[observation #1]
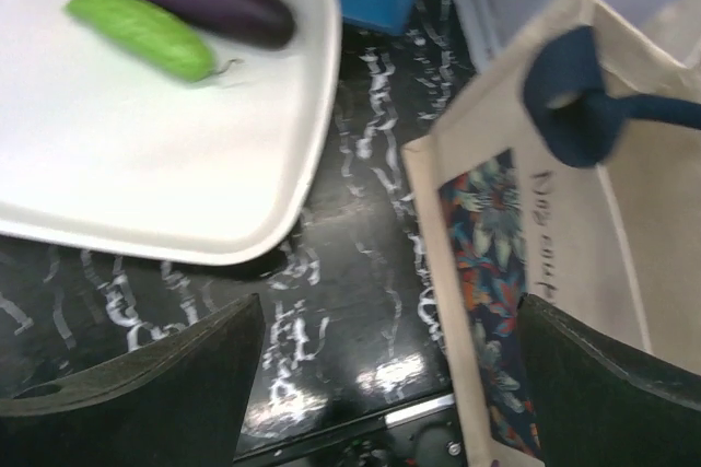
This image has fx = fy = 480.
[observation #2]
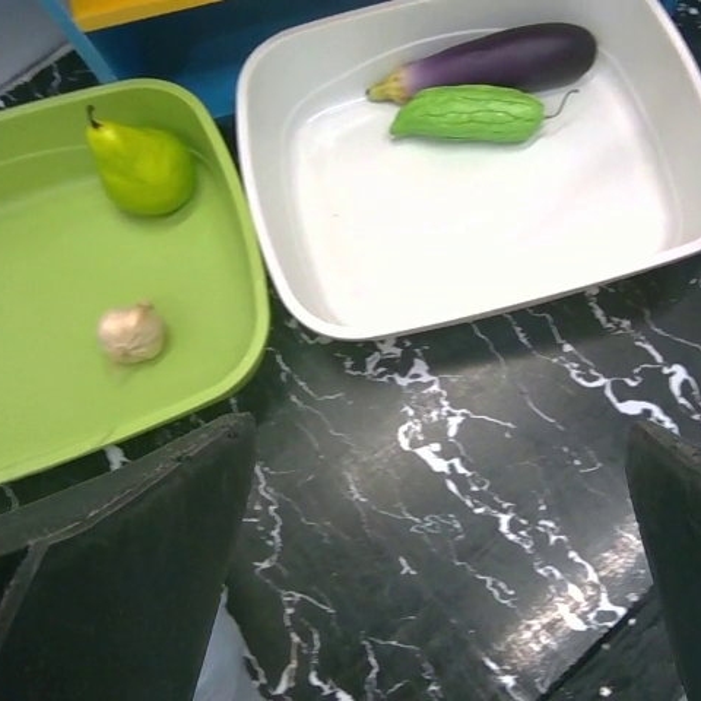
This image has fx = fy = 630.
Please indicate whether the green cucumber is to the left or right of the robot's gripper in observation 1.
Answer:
left
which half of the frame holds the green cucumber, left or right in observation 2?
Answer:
right
